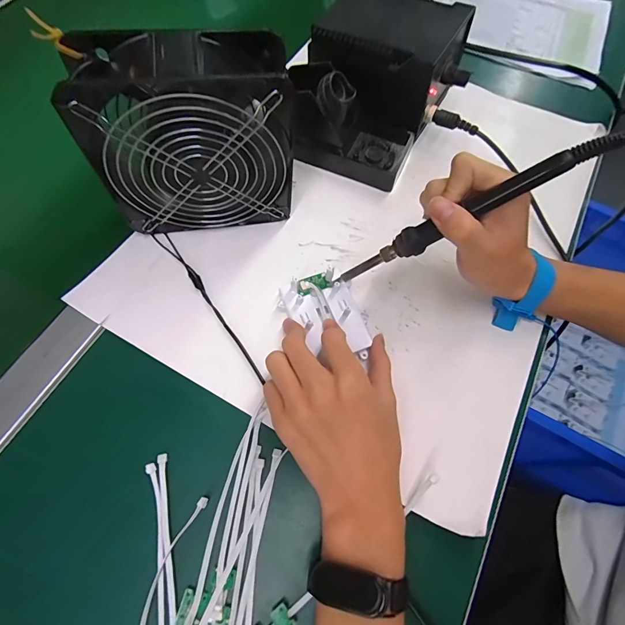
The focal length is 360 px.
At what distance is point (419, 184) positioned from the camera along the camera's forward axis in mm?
392

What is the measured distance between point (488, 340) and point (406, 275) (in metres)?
0.09

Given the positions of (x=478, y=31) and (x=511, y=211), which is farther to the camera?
(x=478, y=31)

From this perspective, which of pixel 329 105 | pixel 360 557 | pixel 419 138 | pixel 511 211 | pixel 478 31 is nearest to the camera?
pixel 360 557

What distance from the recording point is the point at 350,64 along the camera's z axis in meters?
0.37

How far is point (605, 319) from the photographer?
0.31m

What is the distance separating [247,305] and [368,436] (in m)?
0.16

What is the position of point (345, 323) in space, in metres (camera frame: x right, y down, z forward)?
(0.029, 0.010, 0.316)

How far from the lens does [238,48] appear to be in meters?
0.25

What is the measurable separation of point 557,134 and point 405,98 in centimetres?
22.1

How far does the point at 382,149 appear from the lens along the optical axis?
1.318 feet

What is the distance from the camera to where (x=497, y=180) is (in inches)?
9.61

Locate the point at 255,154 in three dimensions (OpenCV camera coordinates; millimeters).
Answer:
(-44, -122, 277)

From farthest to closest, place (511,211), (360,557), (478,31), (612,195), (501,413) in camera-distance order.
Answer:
(612,195) → (478,31) → (501,413) → (511,211) → (360,557)

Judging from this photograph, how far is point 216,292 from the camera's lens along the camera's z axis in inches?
12.95

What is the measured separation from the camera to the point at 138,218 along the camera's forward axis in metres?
0.32

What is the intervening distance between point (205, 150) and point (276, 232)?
111 millimetres

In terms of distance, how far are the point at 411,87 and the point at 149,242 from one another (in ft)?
0.99

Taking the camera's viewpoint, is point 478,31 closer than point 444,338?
No

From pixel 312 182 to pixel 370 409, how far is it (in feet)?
0.83

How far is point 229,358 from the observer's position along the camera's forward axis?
305 millimetres

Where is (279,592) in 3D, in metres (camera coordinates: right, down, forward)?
(-0.023, 0.194, 0.248)

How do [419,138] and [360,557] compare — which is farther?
[419,138]
